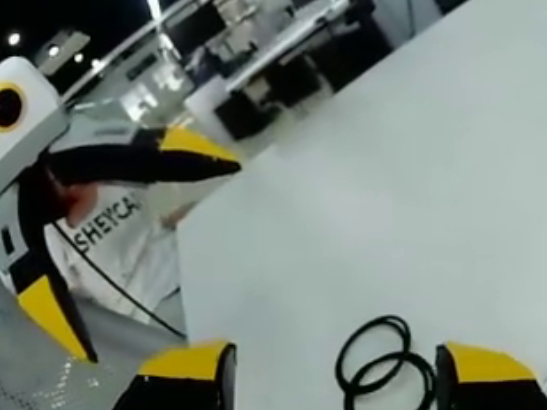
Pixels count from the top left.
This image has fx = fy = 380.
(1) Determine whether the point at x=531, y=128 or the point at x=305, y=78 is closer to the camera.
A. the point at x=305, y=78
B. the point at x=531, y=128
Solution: B
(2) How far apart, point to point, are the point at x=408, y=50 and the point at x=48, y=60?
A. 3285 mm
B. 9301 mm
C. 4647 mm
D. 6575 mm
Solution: C
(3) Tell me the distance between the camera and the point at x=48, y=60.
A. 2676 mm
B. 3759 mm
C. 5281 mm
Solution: B
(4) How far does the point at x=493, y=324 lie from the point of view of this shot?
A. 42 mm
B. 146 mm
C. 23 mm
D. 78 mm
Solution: B
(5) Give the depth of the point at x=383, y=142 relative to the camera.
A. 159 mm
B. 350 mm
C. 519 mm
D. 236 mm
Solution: B
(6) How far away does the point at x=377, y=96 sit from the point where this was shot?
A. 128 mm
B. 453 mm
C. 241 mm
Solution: B
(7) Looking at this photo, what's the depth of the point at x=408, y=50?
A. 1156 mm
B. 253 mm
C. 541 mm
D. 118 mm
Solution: C
